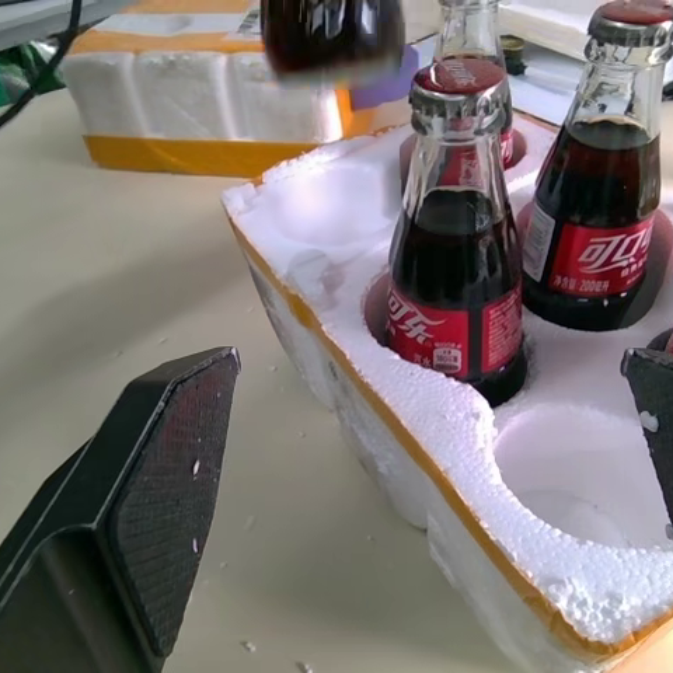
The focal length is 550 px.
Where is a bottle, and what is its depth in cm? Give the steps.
Location: (456, 311)
Endpoints: (395, 238), (514, 229)
Apparent size = √((514 − 395)² + (238 − 229)²) = 119 px
Real size ≈ 3.9 cm
Depth = focal length × real size ÷ apparent size = 550 × 3.9 ÷ 119 = 18.0 cm
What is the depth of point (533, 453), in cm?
22.0
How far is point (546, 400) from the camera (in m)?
0.213
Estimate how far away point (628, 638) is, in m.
0.127
